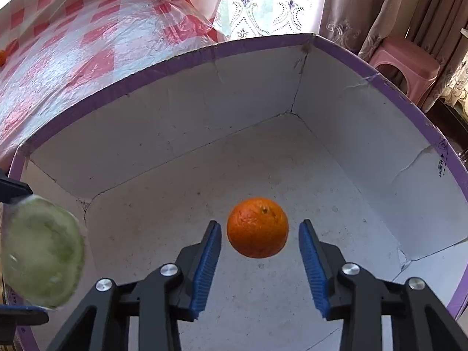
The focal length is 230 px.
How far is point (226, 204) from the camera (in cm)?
22.1
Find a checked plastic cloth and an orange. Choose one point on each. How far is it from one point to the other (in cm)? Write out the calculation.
Checked plastic cloth: pixel (137, 2), depth ≈ 26.2 cm
Orange: pixel (256, 223), depth ≈ 11.1 cm
Offset across the image ≈ 37.4 cm
Depth offset = 26.2 - 11.1 = 15.1 cm
Distance = sqrt(offset across the image^2 + depth offset^2) = sqrt(37.4^2 + 15.1^2) = 40.3 cm
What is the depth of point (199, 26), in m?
0.189
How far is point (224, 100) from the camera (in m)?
0.218
